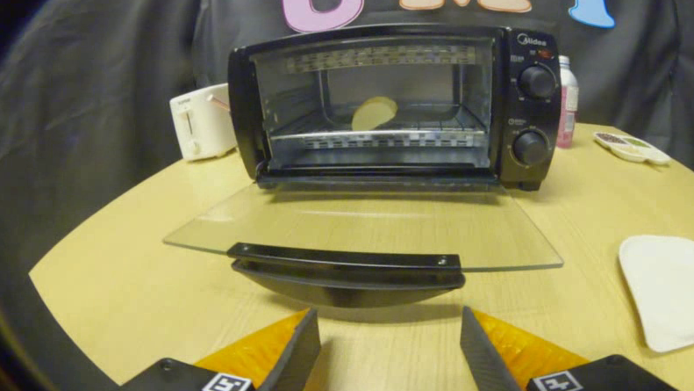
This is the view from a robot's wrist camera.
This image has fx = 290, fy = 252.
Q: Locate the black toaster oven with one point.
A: (529, 96)
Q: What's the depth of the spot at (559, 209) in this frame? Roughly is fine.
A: ~25 centimeters
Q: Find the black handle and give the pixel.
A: (345, 269)
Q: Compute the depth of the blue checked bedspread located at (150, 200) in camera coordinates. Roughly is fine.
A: I don't see the blue checked bedspread anywhere in the frame.
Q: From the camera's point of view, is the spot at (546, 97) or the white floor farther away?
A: I can't find the white floor in this picture.
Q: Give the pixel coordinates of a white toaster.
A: (202, 121)
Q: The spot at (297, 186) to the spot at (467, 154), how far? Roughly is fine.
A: ~21 centimeters
